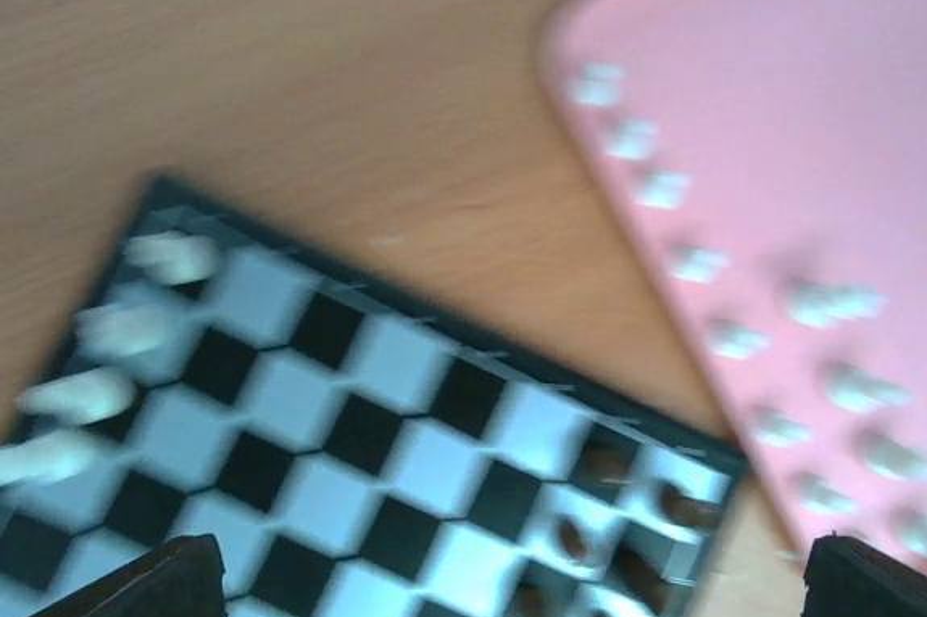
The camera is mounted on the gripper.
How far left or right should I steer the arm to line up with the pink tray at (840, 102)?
15.6 cm right to line up with the pink tray.
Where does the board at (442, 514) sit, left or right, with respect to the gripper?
Confirmed: left.
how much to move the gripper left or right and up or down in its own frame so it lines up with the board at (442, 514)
Aligning the claw with the board at (442, 514) in gripper coordinates takes 2.9 cm left and 9.9 cm down.
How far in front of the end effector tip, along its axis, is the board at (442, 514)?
Approx. 13.3 cm.
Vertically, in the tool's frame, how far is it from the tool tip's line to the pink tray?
Around 5.2 cm up, I think.
